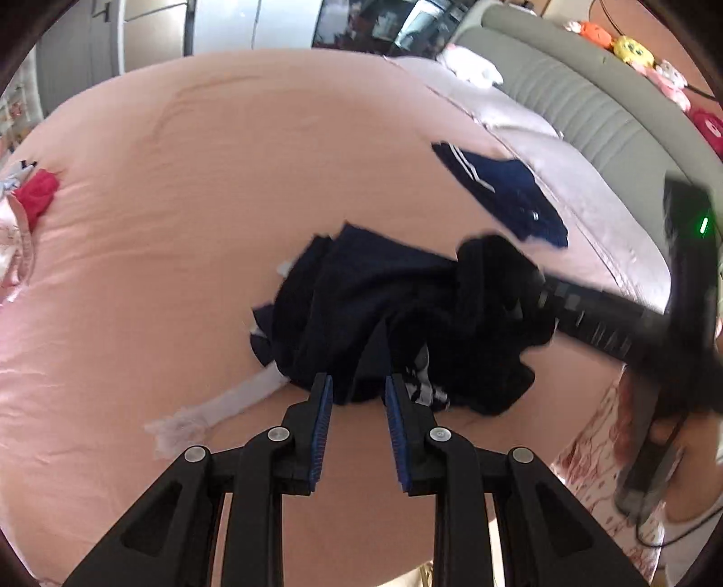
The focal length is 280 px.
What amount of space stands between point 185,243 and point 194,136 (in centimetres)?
22.5

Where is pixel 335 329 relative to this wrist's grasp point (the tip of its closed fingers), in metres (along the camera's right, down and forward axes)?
(-0.016, -0.019, 0.070)

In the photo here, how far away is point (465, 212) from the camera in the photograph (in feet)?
1.132

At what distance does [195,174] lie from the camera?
0.266 m

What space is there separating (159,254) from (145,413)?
14.3cm

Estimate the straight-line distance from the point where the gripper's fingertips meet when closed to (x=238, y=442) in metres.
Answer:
0.104

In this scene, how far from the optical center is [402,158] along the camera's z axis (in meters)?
0.375

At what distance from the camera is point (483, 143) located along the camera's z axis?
1.708 feet

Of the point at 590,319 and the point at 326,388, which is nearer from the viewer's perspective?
the point at 326,388

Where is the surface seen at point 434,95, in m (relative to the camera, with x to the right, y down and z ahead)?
(0.233, -0.650, 0.645)

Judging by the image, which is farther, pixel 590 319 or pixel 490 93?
pixel 490 93

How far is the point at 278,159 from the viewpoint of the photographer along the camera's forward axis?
0.307 metres

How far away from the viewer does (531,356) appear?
25.7 cm

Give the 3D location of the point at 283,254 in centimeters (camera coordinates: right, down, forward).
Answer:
(-6.7, -4.8, 24.1)

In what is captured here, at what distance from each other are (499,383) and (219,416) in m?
0.222

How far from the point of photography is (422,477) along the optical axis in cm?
6.5

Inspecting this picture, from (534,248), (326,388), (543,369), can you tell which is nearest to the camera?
(326,388)

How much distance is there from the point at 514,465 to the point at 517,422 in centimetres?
20.0

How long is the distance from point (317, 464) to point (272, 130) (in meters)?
0.426

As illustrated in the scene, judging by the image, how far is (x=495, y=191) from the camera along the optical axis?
390mm

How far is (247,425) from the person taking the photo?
6.67 inches

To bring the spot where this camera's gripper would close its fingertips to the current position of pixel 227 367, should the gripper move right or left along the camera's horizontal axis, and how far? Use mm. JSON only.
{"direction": "left", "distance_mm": 94}

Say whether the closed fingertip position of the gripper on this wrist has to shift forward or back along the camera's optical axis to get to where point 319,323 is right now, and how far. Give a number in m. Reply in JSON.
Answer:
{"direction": "forward", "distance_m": 0.072}

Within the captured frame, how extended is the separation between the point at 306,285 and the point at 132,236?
19.7 cm

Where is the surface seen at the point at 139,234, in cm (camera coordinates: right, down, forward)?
(-22.2, -7.5, 21.2)

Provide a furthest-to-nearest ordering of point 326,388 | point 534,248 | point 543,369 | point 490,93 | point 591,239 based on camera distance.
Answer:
point 490,93, point 591,239, point 534,248, point 543,369, point 326,388
